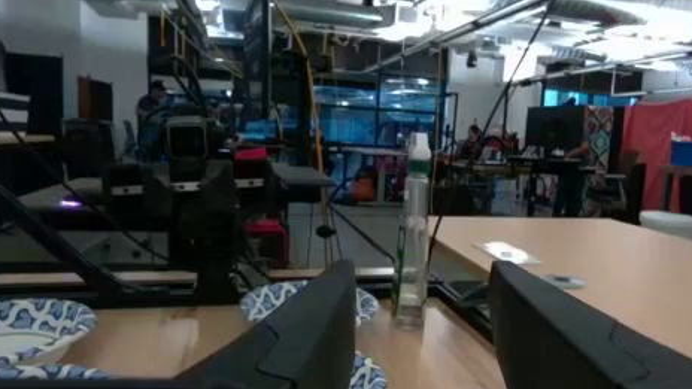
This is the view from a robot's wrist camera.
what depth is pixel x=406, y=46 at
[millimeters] Around 5775 mm
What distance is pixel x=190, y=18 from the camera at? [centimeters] Around 493 cm
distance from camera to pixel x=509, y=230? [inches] Around 50 in
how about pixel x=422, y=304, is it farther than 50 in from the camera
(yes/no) No
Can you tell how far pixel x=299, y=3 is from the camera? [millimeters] Around 5445 mm
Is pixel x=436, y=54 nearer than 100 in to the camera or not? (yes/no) No
